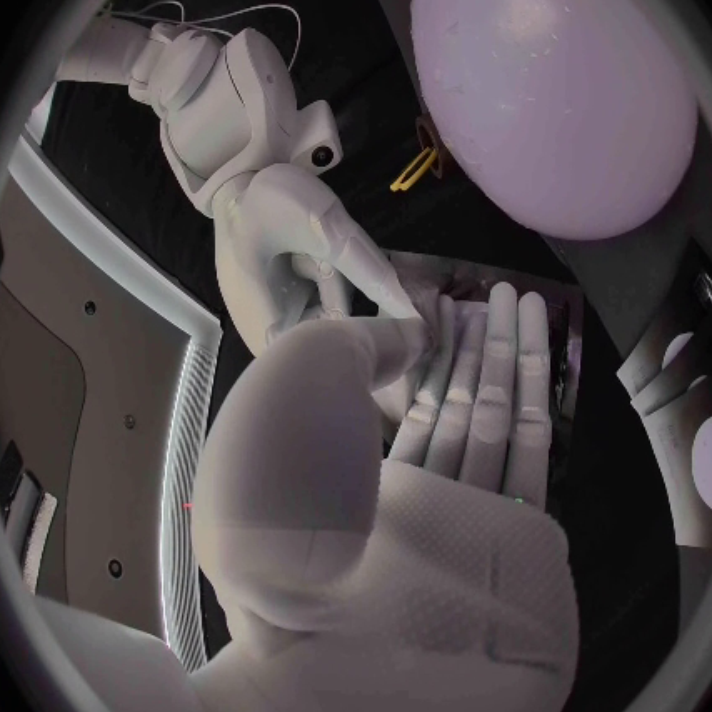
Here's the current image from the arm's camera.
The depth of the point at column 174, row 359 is 1.13 m.
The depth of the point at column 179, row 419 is 1.06 m.
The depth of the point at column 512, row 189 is 0.08 m.
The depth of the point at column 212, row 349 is 1.41 m.
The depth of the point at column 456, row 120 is 0.07 m.
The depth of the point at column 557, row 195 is 0.06 m.
